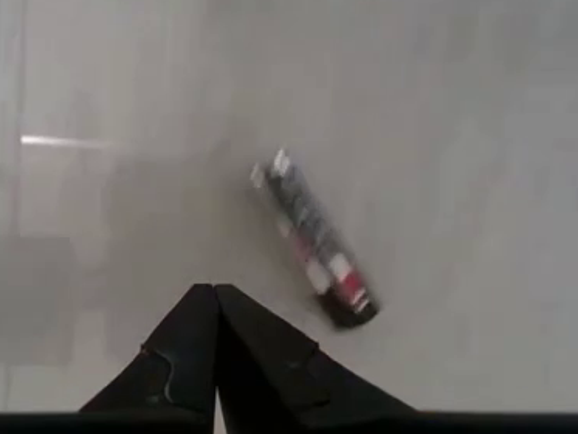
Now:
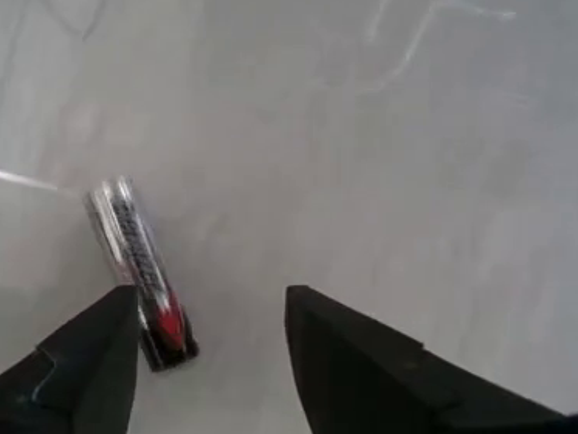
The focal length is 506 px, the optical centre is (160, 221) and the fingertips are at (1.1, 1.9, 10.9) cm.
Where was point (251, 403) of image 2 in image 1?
[442, 346]
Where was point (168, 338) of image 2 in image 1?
[353, 299]
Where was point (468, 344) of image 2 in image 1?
out of view
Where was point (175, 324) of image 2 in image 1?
[356, 286]
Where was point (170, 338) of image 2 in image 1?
[356, 299]
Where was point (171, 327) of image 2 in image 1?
[352, 289]
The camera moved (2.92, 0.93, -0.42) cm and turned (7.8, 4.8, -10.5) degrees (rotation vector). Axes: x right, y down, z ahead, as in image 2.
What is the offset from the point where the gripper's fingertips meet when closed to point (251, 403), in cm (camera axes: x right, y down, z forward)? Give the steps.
Same point in image 1: (442, 346)
Lens distortion: small
Corrected for the turn = (442, 346) rotated by (-7.8, -4.8, 10.5) degrees = (368, 462)
Parallax in x = 368 − 251 = 117 px
Pixels from centre = 368 − 160 = 208 px
Depth = (focal length × move right − pixels from centre × move ahead) / parallax = (506 × 2.92 − 208 × (-0.42)) / 117 = (1477.52 − (-87.36)) / 117 = 1564.88 / 117 = 13.4 cm
Right of the camera = (x − centre x) × depth / focal length = (251 − 160) × 13.4 / 506 = 2.4 cm
Down from the camera = (y − centre y) × depth / focal length = (403 − 221) × 13.4 / 506 = 4.8 cm
From the fingertips = (right, down, depth) − fingertips = (2.4, 4.8, 13.4) − (1.1, 1.9, 10.9) = (1.3, 2.9, 2.5) cm
Would closing now pinch that exact spot? no
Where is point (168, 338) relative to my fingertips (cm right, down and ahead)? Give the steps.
Same point in image 1: (353, 299)
Lens distortion: small
Corrected for the turn = (353, 299) rotated by (-7.8, -4.8, 10.5) degrees = (288, 399)
Parallax in x = 288 − 168 = 120 px
Pixels from centre = 288 − 160 = 128 px
Depth = (focal length × move right − pixels from centre × move ahead) / parallax = (506 × 2.92 − 128 × (-0.42)) / 120 = (1477.52 − (-53.76)) / 120 = 1531.28 / 120 = 12.8 cm
Right of the camera = (x − centre x) × depth / focal length = (168 − 160) × 12.8 / 506 = 0.2 cm
Down from the camera = (y − centre y) × depth / focal length = (338 − 221) × 12.8 / 506 = 3.0 cm
From the fingertips = (right, down, depth) − fingertips = (0.2, 3.0, 12.8) − (1.1, 1.9, 10.9) = (-0.9, 1.1, 1.9) cm
Would closing now pinch that exact spot? maybe
